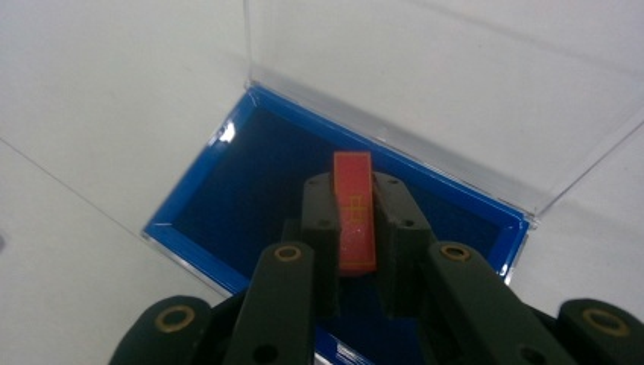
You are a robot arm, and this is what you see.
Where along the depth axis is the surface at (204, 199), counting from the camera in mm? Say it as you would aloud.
One hundred forty-two millimetres
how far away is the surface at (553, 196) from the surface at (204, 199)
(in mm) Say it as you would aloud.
One hundred fifty-two millimetres
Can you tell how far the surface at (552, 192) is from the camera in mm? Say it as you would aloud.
One hundred forty-four millimetres
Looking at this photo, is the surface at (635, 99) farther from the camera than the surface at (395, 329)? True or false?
True
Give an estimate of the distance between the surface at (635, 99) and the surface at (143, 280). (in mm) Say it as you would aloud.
Two hundred forty-three millimetres
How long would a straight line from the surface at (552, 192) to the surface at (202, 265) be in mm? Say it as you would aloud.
One hundred fifty-two millimetres
